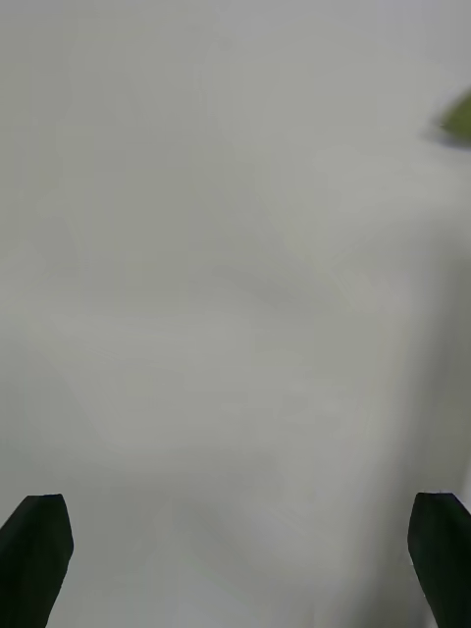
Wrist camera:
Give me the range from the camera to the spot at pixel x=287, y=102. I need it in centimetres. Round it.

17

Between the spot at pixel x=383, y=349 and the spot at pixel x=319, y=590, how far is it? I need it in centimetres. Round it.

12

Is the spot at pixel x=403, y=348 out past 36 cm from the camera?

No

